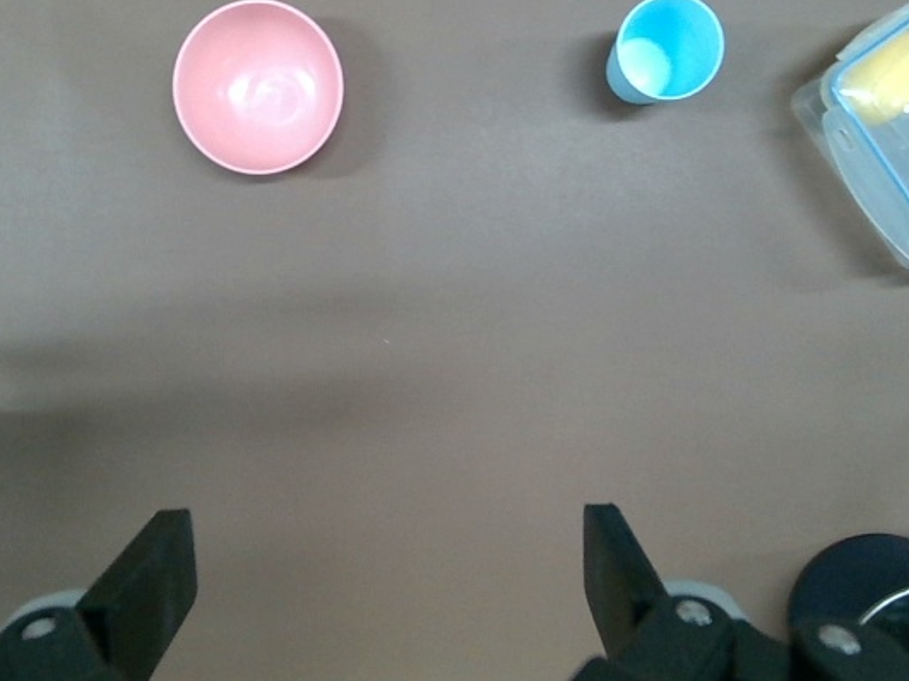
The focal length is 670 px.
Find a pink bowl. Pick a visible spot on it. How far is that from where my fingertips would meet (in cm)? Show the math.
Where the fingertips would meet: at (391, 514), depth ≈ 16.4 cm
Pink bowl: at (257, 77), depth ≈ 55.3 cm
Ahead = object depth − fingertip depth = 55.3 − 16.4 = 38.9 cm
Right of the fingertips ≈ -13.8 cm
Down from the fingertips ≈ -22.3 cm
Straight-line distance = √(ahead² + right² + down²) = √(38.9² + (-13.8)² + (-22.3)²) = 46.9 cm
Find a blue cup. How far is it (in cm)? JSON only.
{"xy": [668, 47], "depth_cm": 53.9}
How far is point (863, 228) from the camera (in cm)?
56.1
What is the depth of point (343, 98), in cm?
56.5
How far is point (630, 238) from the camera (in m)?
0.568
